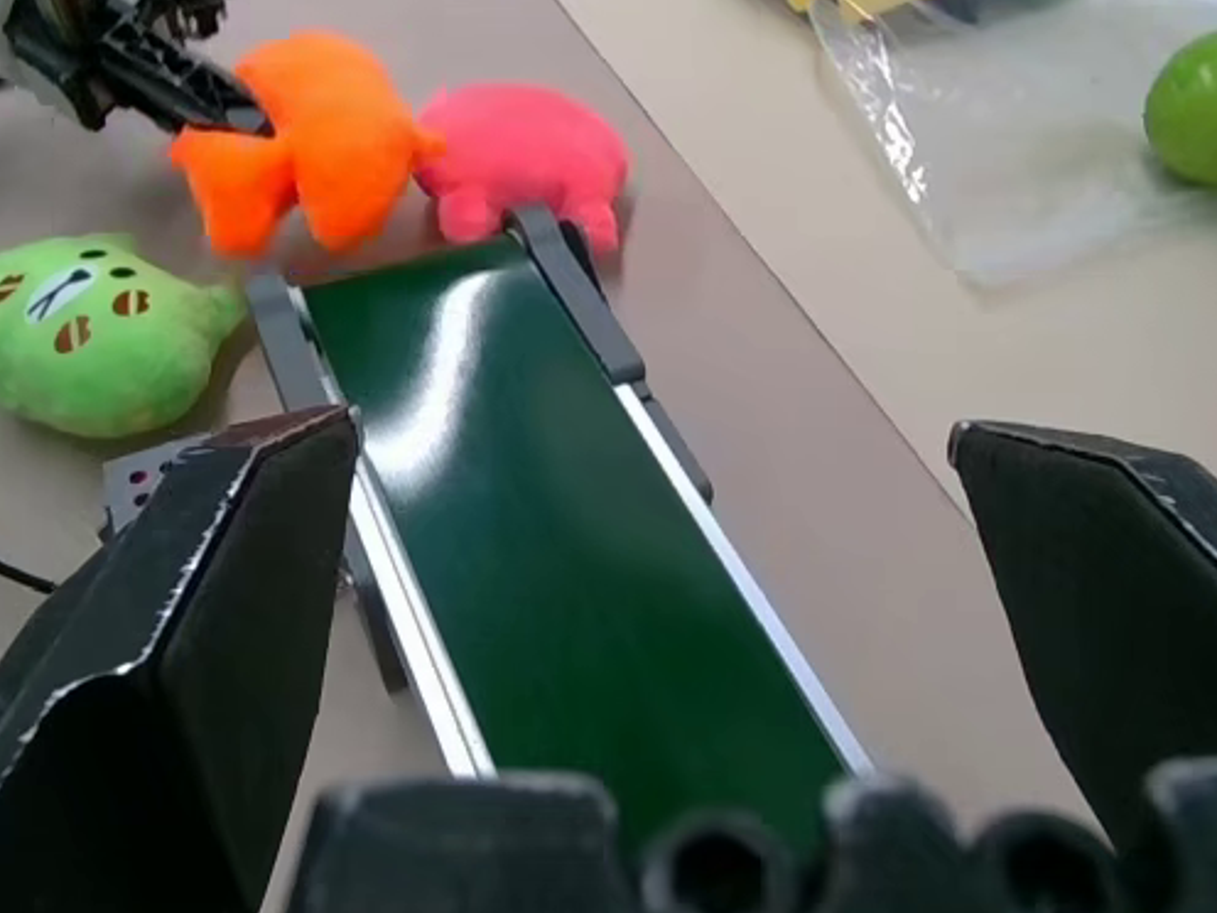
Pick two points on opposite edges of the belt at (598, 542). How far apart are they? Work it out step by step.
True span ~ 11.0 cm
Opposite edges: (397, 655), (707, 481)
Span in pixels = sqrt((707 - 397)**2 + (655 - 481)**2) = 355 px
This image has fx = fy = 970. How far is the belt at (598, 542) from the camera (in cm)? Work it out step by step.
Depth = focal length * true span / span in pixels = 970 * 11.0 / 355 = 30.1 cm
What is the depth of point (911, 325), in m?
0.432
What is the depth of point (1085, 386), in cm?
41.7
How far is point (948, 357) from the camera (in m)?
0.421
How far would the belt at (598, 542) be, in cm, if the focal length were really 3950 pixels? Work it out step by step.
Depth = focal length * true span / span in pixels = 3950 * 11.0 / 355 = 122.4 cm
